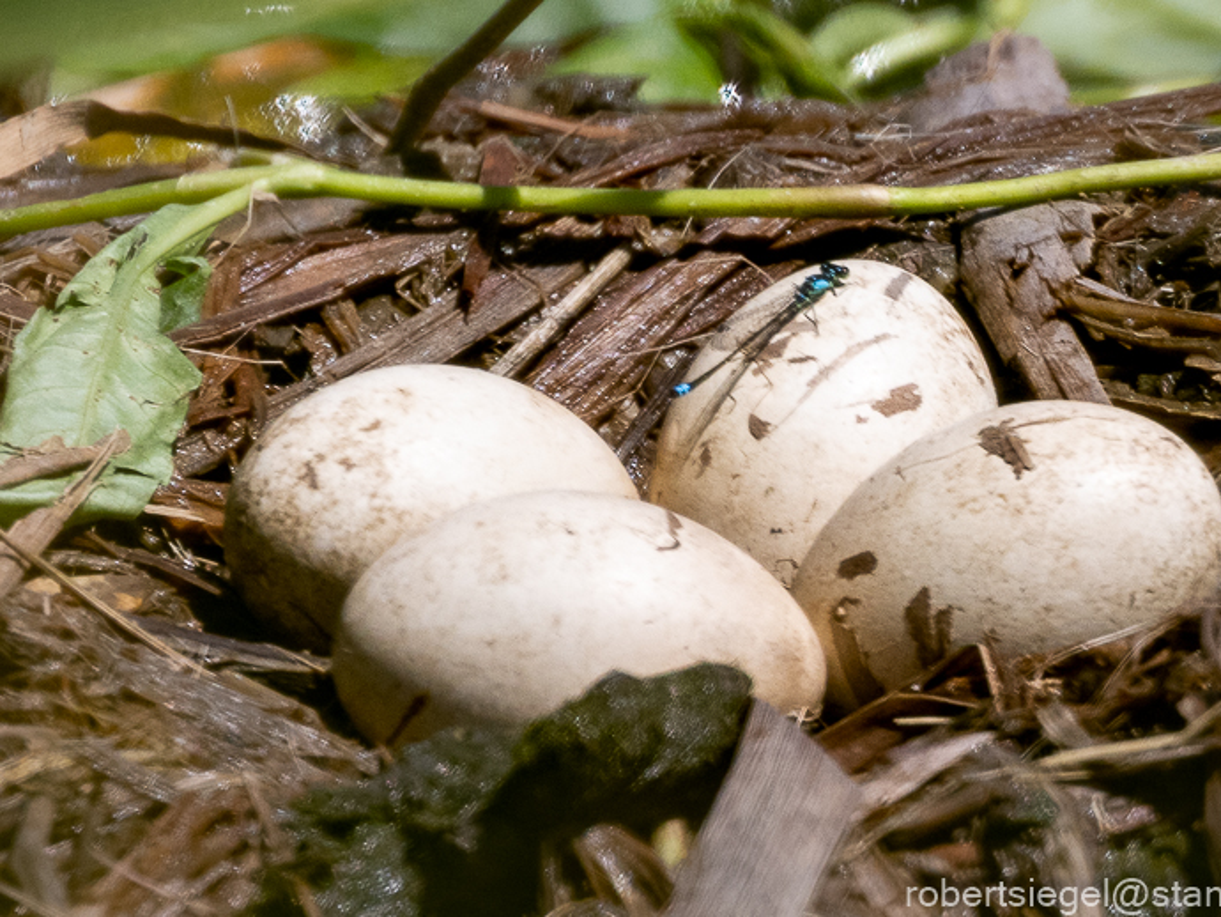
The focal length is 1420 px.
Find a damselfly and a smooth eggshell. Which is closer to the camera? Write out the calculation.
Damselfly: pixel (761, 340), depth ≈ 14.4 cm
Smooth eggshell: pixel (556, 615), depth ≈ 11.6 cm
Comparison: 11.6 < 14.4
Closer to the camera: smooth eggshell
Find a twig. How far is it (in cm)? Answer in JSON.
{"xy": [1184, 321], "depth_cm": 15.3}
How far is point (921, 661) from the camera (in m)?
0.126
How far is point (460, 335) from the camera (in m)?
0.161
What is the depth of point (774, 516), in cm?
13.7
